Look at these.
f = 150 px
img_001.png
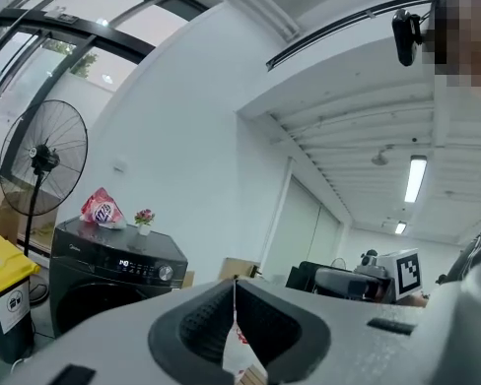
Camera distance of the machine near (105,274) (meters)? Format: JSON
{"answer_m": 0.39}
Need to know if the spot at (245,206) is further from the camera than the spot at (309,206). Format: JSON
{"answer": false}
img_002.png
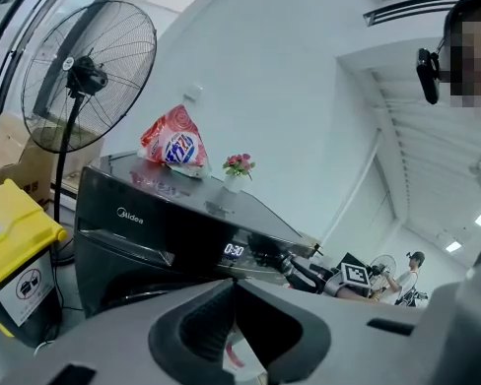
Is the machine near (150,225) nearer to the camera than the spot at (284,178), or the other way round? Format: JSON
{"answer": "machine near (150,225)"}
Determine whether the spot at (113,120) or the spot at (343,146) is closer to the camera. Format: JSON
{"answer": "spot at (113,120)"}
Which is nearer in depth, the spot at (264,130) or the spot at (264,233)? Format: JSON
{"answer": "spot at (264,233)"}
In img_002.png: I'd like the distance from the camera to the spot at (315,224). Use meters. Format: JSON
{"answer_m": 1.61}
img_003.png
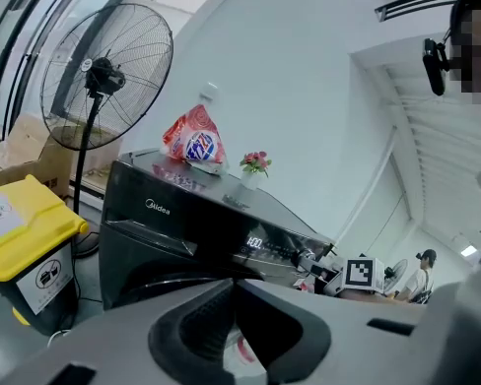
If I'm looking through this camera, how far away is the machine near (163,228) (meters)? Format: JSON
{"answer_m": 0.25}
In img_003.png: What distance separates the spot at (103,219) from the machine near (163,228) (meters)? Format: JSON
{"answer_m": 0.13}
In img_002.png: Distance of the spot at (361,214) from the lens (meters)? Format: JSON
{"answer_m": 2.25}
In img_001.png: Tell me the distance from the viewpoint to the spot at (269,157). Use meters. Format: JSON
{"answer_m": 2.13}
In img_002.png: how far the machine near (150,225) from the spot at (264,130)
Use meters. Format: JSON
{"answer_m": 1.02}
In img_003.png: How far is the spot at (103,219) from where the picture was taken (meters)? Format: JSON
{"answer_m": 0.22}
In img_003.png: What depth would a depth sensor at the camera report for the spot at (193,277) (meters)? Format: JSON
{"answer_m": 0.26}
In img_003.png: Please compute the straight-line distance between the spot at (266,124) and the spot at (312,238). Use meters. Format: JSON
{"answer_m": 0.87}
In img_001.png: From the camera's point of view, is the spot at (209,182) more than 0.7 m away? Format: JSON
{"answer": true}
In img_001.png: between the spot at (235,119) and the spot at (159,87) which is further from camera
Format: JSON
{"answer": "spot at (235,119)"}
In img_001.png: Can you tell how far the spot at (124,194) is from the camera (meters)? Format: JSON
{"answer_m": 1.04}
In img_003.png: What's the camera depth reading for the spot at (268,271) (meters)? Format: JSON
{"answer_m": 0.34}
